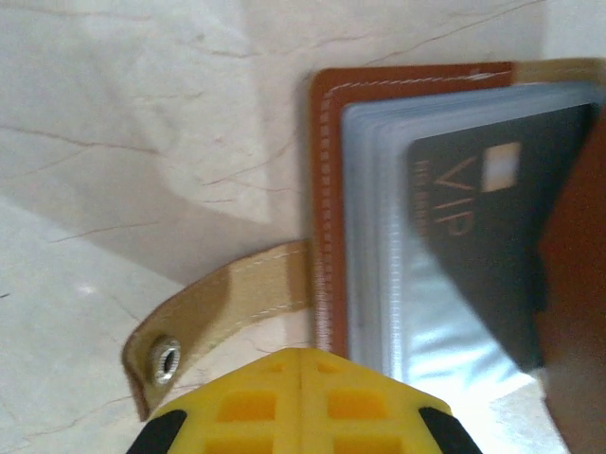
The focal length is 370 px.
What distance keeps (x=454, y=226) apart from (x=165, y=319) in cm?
7.7

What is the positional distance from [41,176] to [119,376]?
0.06 m

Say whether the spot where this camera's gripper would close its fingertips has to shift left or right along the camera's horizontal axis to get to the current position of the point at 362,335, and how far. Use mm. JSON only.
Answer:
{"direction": "right", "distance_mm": 18}

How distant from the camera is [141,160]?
83 millimetres

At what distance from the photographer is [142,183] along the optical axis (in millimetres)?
85

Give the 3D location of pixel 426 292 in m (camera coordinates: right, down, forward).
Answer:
(0.035, 0.018, 0.101)

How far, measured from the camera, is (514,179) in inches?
3.74

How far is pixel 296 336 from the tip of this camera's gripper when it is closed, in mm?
19

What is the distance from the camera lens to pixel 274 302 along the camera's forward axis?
0.10m

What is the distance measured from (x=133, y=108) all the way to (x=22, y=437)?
92 millimetres

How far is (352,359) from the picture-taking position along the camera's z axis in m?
0.11

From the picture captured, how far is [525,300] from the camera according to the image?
4.45 inches

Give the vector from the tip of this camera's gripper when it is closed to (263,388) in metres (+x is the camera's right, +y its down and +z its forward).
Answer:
(-0.007, -0.005, -0.022)

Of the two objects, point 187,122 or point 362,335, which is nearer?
point 187,122

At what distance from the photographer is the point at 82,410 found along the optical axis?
10.0 cm

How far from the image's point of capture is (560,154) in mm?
96

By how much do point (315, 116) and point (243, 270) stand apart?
0.04 meters

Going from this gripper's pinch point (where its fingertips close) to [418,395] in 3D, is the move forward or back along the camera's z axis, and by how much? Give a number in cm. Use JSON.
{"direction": "back", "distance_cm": 2.6}

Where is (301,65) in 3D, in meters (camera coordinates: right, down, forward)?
(0.001, -0.037, 0.085)

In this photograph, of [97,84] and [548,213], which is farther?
[548,213]

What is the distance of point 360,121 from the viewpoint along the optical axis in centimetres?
8.3

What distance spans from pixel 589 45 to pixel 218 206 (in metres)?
0.11

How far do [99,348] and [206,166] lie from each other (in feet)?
0.18

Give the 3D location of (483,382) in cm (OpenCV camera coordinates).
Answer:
(6.1, 5.1, 12.0)
